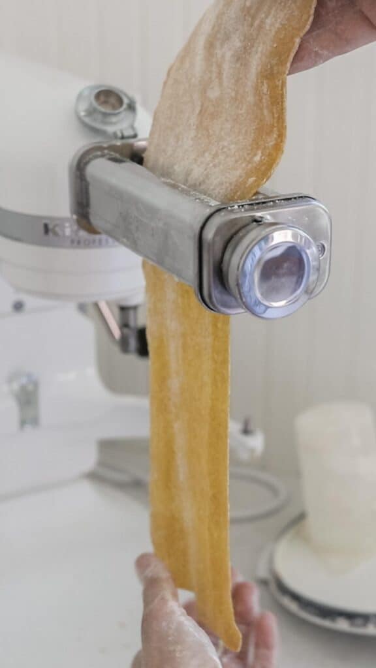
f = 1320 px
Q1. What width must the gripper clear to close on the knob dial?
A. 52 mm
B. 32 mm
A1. A

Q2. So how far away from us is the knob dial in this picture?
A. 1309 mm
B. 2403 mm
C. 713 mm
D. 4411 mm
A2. C

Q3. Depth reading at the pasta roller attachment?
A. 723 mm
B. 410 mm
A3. A

